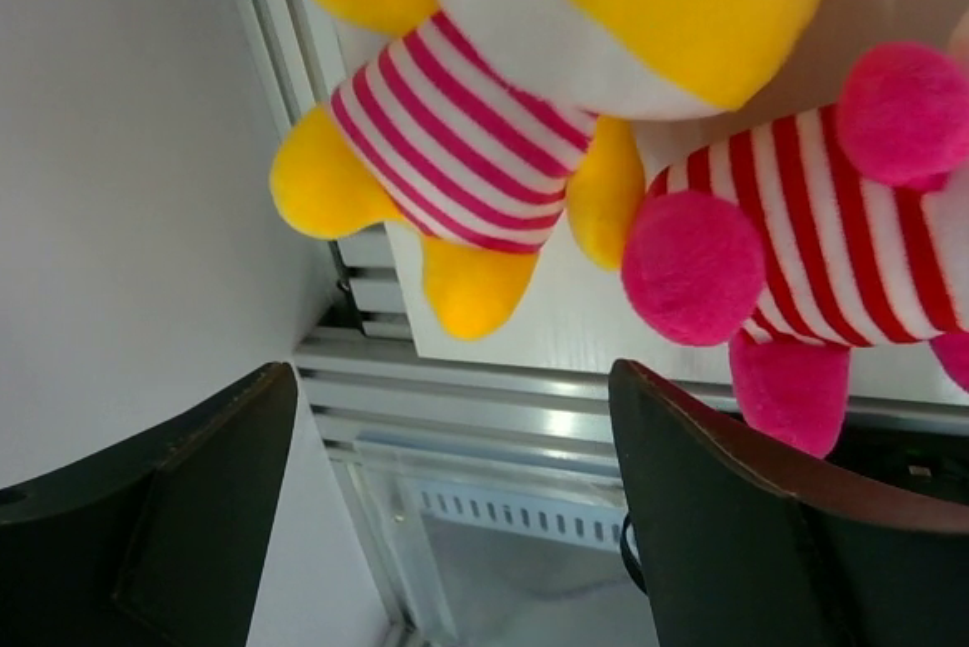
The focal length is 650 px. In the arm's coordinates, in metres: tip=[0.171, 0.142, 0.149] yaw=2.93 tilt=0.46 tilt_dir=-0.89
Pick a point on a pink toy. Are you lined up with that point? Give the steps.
Pink toy: at (805, 240)
Going straight down, the gripper lands at: (540, 223)
Gap right in the picture: about 0.075 m
Gap up in the picture: about 0.015 m, after correcting for the viewing angle (in raw pixels, the point is below the landing spot)
Picture right, in the arm's axes = (cos(yaw), sin(yaw)) = (cos(2.93), sin(2.93)) = (-0.978, 0.210)
Picture up, in the arm's axes = (-sin(yaw), cos(yaw)) = (-0.210, -0.978)
Move = gap right * picture right + gap up * picture up = 0.075 * (-0.978, 0.210) + 0.015 * (-0.210, -0.978) = (-0.076, 0.001) m
Target = tip + move = (0.171, 0.142) + (-0.076, 0.001) = (0.095, 0.143) m
Length of the move = sqrt((-0.076)^2 + 0.001^2) = 0.076 m
Lined up (within 0.02 m)? 0.076 >= 0.02, so no
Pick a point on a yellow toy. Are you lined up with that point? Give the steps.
Yellow toy: at (545, 19)
Going straight down, the gripper lands at: (540, 223)
Gap right in the picture: about 0.004 m
Gap up in the picture: about 0.068 m
Picture right, in the arm's axes = (cos(yaw), sin(yaw)) = (cos(2.93), sin(2.93)) = (-0.978, 0.210)
Picture up, in the arm's axes = (-sin(yaw), cos(yaw)) = (-0.210, -0.978)
Move = gap right * picture right + gap up * picture up = 0.004 * (-0.978, 0.210) + 0.068 * (-0.210, -0.978) = (-0.018, -0.066) m
Target = tip + move = (0.171, 0.142) + (-0.018, -0.066) = (0.153, 0.076) m
Length of the move = sqrt((-0.018)^2 + (-0.066)^2) = 0.068 m
Lined up (within 0.02 m)? 0.068 >= 0.02, so no
